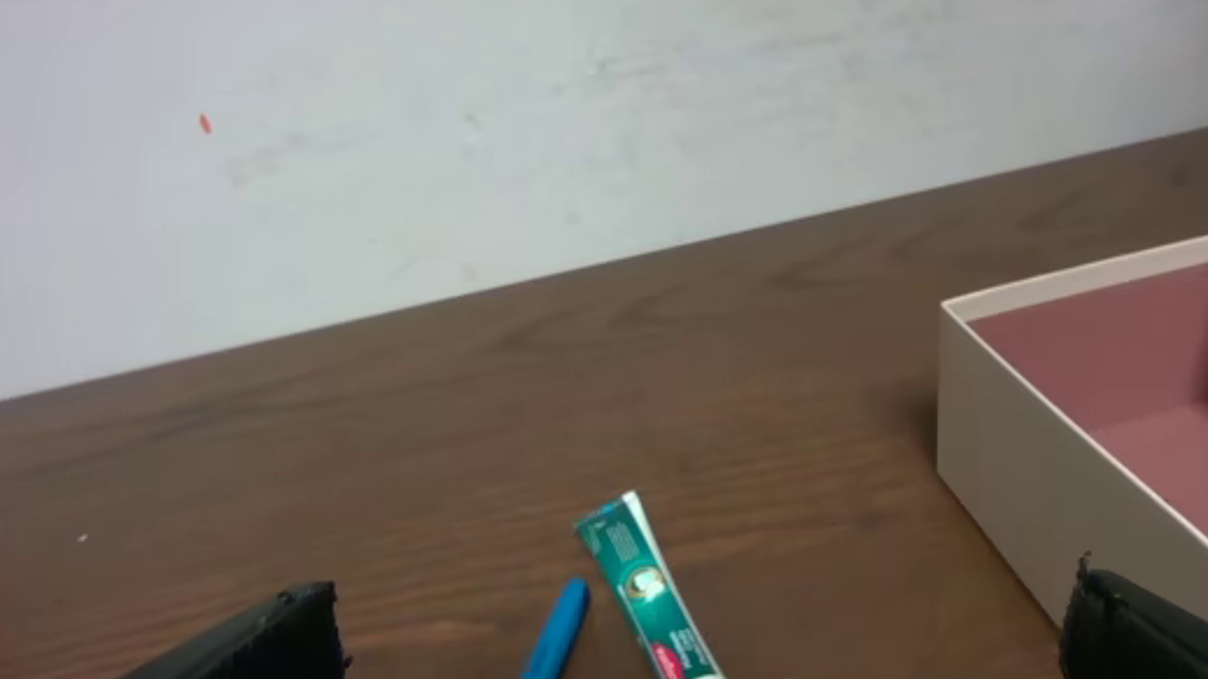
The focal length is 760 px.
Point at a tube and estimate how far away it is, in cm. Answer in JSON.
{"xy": [616, 533], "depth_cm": 33.3}
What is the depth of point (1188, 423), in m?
0.35
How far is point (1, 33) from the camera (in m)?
0.47
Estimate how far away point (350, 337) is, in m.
0.58
